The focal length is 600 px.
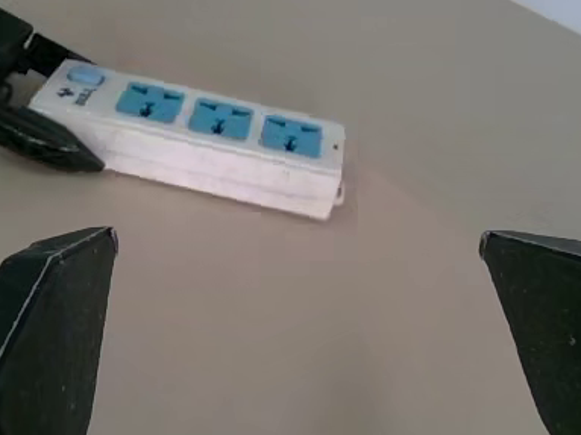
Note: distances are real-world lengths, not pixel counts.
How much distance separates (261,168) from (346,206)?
0.07 metres

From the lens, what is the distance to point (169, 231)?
1.086ft

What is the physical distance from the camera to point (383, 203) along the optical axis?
1.293 feet

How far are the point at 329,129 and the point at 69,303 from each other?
1.014 feet

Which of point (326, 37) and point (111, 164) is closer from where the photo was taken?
point (111, 164)

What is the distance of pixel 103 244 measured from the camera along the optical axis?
0.10m

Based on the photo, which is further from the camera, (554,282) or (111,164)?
(111,164)

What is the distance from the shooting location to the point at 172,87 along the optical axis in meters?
0.36

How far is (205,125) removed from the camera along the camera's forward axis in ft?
1.13

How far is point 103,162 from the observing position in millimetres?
342

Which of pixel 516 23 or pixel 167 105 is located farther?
pixel 516 23

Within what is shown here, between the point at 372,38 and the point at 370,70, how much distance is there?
0.07m

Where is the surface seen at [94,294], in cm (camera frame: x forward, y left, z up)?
(9.2, 3.0, -1.2)

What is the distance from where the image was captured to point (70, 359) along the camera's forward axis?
0.260 feet

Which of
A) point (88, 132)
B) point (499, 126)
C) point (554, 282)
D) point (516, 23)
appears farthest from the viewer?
point (516, 23)

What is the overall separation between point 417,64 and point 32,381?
531 millimetres

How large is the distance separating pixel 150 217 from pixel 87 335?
0.831 ft

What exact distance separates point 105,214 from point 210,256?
0.06 m

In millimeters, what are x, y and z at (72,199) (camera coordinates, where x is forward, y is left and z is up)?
(330, 123, 10)

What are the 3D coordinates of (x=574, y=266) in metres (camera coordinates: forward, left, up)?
(0.079, -0.036, -0.006)

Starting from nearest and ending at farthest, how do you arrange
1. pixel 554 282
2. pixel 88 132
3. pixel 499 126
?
pixel 554 282
pixel 88 132
pixel 499 126

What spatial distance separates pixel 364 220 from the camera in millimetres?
379

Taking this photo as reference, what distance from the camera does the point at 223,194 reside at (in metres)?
0.35
